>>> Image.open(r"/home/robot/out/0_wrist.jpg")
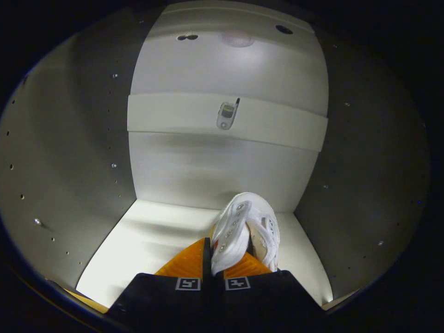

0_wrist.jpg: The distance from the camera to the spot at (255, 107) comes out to 21.5 cm.
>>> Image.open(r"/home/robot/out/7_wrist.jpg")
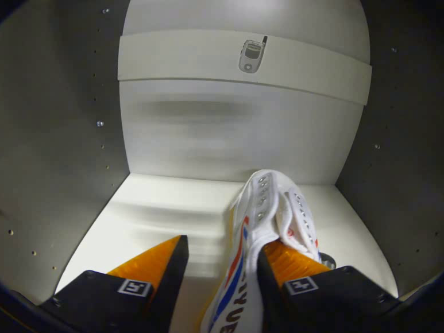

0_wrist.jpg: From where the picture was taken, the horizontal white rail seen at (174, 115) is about 22.1 cm away.
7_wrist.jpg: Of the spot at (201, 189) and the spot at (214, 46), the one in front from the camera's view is the spot at (214, 46).
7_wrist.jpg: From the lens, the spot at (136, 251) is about 15.4 cm away.
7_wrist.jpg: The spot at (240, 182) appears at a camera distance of 27.8 cm.
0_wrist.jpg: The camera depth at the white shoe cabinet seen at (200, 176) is 26.1 cm.
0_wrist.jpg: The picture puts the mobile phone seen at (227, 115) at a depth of 22.1 cm.
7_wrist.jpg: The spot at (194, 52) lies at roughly 18.3 cm from the camera.
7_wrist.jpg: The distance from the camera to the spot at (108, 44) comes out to 14.7 cm.
